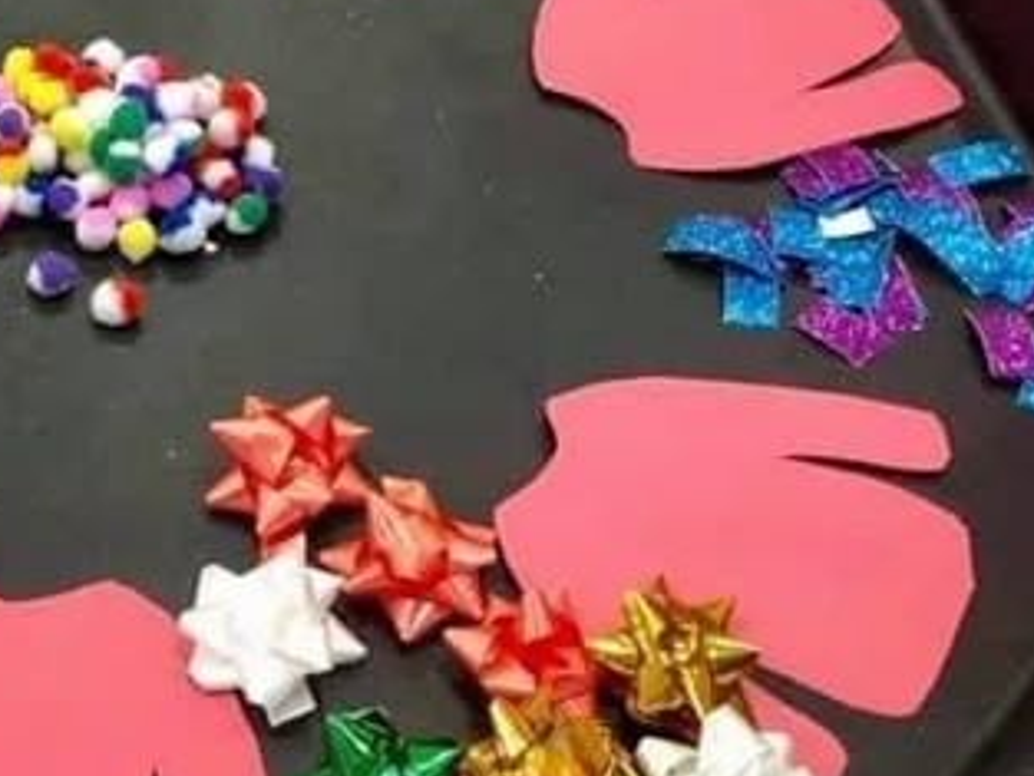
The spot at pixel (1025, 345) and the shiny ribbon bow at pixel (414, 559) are 0.27 meters apart.
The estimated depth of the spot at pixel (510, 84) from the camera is 1.51 meters.
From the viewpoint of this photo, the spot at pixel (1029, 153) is 1.47 meters away.
